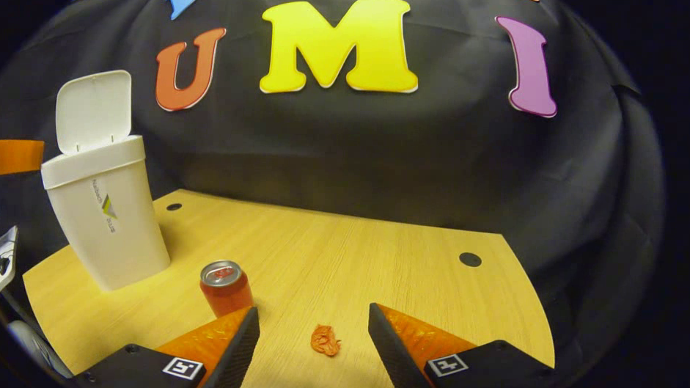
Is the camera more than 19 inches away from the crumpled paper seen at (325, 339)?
No
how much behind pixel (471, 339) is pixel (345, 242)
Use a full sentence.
Depth-wise, pixel (345, 242) exceeds pixel (471, 339) by 10.3 inches.
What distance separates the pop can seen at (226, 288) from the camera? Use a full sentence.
Relative to the camera, the pop can seen at (226, 288) sits at a depth of 8.6 inches.
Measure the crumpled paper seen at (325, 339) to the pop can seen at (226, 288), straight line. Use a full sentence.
The crumpled paper seen at (325, 339) and the pop can seen at (226, 288) are 6.3 inches apart.
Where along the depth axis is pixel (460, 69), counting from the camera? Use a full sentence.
From where the picture was taken, pixel (460, 69) is about 14.7 inches away.
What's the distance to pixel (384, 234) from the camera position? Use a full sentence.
Looking through the camera, pixel (384, 234) is about 21.9 inches away.
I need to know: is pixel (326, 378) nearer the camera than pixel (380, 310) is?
No
